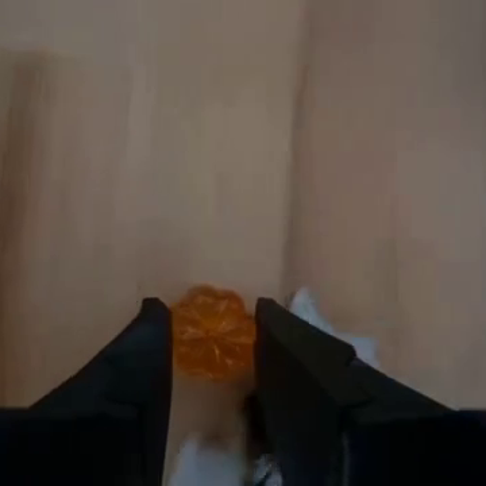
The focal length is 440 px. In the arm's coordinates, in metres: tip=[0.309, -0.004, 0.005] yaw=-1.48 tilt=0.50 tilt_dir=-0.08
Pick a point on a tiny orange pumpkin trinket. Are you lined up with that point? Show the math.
Tiny orange pumpkin trinket: at (211, 319)
Going straight down, the gripper lands at: (223, 323)
Offset right in the picture ≈ -0.003 m
Offset up in the picture ≈ 0.001 m
Picture right, in the arm's axes = (cos(yaw), sin(yaw)) = (cos(-1.48), sin(-1.48)) = (0.091, -0.996)
Picture up, in the arm's axes = (-sin(yaw), cos(yaw)) = (0.996, 0.091)
Move = offset right · picture right + offset up · picture up = -0.003 · (0.091, -0.996) + 0.001 · (0.996, 0.091) = (0.001, 0.003) m
Goal = tip + move = (0.309, -0.004) + (0.001, 0.003) = (0.310, -0.001) m
Distance to move = √(0.001² + 0.003²) = 0.003 m
Lined up (within 0.02 m)? 0.003 < 0.02, so yes
